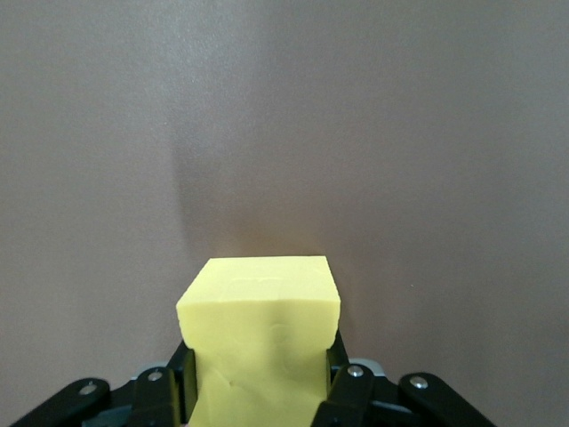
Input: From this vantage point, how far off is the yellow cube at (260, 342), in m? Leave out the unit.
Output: 0.127
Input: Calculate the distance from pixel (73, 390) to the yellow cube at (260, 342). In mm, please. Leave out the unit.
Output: 60
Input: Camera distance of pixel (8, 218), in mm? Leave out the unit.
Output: 181
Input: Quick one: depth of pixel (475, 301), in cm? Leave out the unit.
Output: 19.3
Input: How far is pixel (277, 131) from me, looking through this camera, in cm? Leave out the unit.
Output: 17.8
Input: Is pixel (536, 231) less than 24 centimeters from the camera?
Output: Yes
